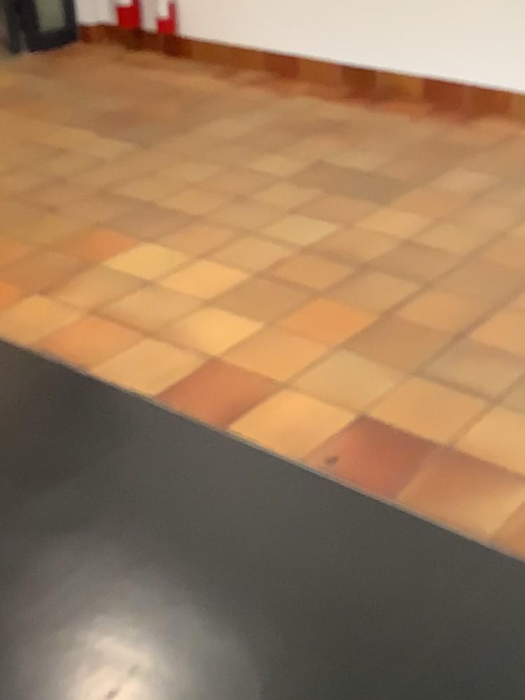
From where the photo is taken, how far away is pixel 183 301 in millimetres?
3367

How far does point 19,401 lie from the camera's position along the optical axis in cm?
290

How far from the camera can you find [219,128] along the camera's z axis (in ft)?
15.8

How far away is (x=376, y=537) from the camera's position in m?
2.37

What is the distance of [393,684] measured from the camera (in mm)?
1994

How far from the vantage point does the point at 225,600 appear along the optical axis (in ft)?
7.27

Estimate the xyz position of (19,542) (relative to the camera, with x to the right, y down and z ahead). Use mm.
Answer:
(-510, 403, 2399)

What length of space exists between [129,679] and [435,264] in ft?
6.23

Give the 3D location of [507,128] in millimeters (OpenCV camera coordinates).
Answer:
(1071, -965, 4736)

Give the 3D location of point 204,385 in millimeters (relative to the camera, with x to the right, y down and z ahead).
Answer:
(-154, 91, 2938)

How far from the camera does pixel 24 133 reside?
4804 millimetres

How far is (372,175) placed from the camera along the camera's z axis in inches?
168

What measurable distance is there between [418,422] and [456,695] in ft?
2.90

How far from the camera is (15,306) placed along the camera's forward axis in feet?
11.1
